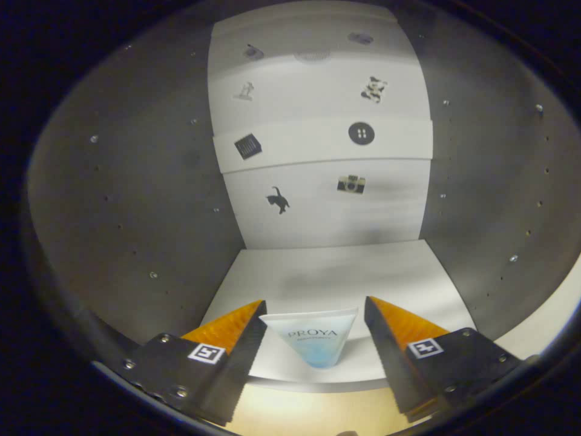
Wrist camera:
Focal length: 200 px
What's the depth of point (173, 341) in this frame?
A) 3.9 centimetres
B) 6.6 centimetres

B)

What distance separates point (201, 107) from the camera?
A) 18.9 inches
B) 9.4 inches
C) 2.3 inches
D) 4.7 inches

B)

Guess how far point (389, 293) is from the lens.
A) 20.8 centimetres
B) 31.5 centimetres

A)

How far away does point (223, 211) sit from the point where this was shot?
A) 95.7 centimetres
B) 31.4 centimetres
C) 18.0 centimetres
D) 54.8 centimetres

B)

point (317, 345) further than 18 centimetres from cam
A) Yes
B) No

B)

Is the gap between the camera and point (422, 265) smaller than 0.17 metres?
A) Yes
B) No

B)

